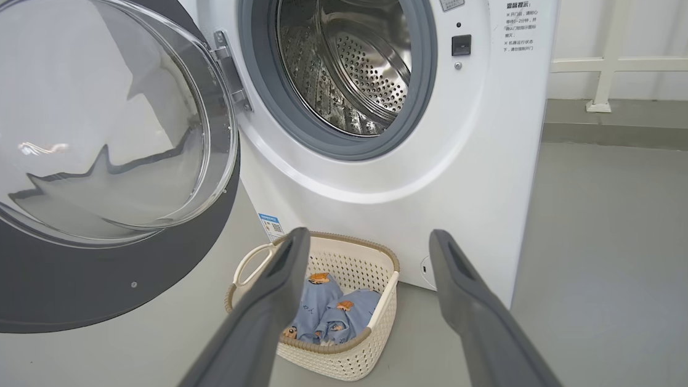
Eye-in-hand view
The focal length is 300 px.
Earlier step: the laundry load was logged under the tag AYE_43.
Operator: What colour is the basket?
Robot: Cream with a tan rim
Operator: Depth reading at the small blue label at (271, 225) (inches)?
Robot: Estimated at 30.1 inches.
Operator: depth check: the point at (324, 265) vs the point at (570, 166), which is farther
Robot: My answer is the point at (570, 166).
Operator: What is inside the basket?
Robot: Folded or bunched fabric
Operator: how far is it the point at (570, 166) to the small blue label at (271, 225)
Use inches.
Robot: 34.0 inches
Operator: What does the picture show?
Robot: A gripper faces an open front-loading washing machine with a basket of patterned fabric on the grey floor in front of it.
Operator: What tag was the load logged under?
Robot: The load was logged under the tag AYE_43.
